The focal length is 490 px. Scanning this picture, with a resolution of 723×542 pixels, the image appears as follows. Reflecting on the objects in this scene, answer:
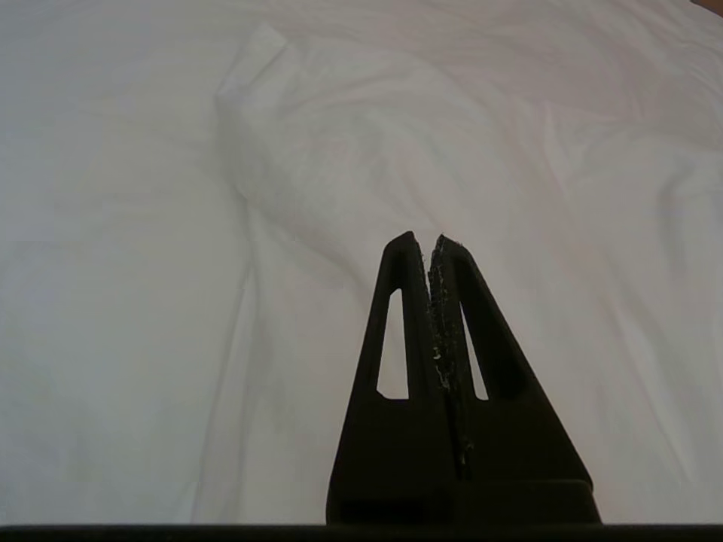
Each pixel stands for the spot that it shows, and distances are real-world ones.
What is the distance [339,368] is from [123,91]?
1.273ft

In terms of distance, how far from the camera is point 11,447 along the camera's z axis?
28.8cm

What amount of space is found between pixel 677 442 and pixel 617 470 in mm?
39

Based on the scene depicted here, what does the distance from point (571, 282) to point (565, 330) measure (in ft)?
0.161

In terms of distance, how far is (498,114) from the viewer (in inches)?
17.37

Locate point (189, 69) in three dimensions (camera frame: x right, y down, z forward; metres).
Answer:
(-0.180, -0.212, 0.525)

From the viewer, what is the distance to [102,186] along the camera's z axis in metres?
0.399

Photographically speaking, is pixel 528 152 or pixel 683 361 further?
pixel 528 152

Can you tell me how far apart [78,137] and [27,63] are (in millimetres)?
124

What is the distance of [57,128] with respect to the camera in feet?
1.429

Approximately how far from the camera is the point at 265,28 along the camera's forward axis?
0.616 m

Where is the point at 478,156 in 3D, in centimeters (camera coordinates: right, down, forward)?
(10.0, -9.7, 41.0)

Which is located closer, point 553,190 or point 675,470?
point 675,470

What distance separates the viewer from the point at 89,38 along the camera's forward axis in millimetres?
535

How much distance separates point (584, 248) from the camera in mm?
353

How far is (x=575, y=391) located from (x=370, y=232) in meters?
0.152

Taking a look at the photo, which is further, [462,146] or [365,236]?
[462,146]

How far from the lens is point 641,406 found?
0.846ft

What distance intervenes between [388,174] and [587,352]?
181 millimetres

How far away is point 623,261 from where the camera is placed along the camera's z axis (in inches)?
13.65

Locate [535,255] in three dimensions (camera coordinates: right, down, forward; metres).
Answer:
(0.122, -0.011, 0.333)
